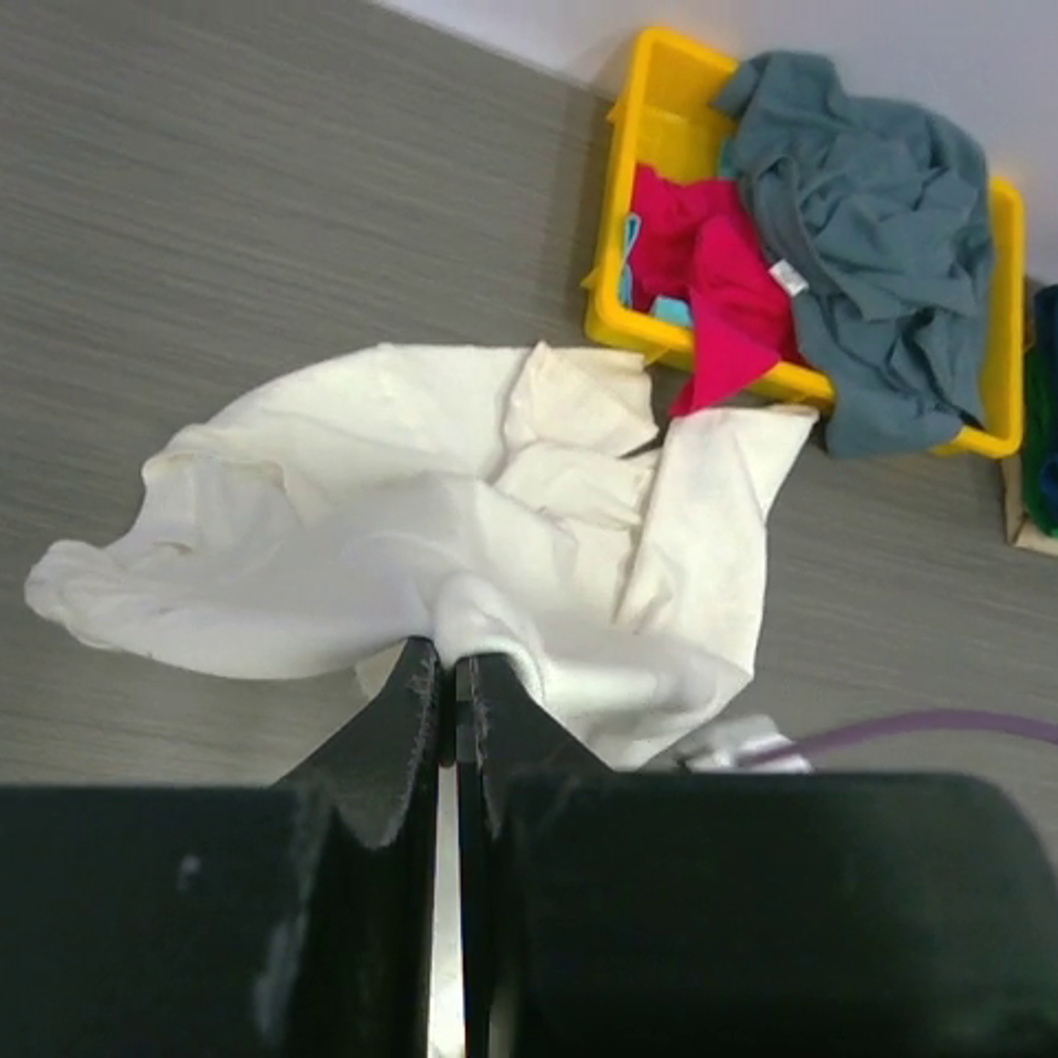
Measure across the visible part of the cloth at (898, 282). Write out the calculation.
Physical span: about 30.8 cm
Opposite edges: (818, 56), (953, 436)
Apparent span = sqrt((953 - 818)^2 + (436 - 56)^2) = 403 px
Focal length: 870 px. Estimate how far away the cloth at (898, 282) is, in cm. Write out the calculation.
Distance = focal length * physical span / apparent span = 870 * 30.8 / 403 = 66.5 cm
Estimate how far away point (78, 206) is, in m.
0.54
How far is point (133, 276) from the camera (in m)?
0.55
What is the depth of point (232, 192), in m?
0.58
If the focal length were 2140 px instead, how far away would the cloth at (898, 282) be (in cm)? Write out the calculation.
Distance = focal length * physical span / apparent span = 2140 * 30.8 / 403 = 163.6 cm
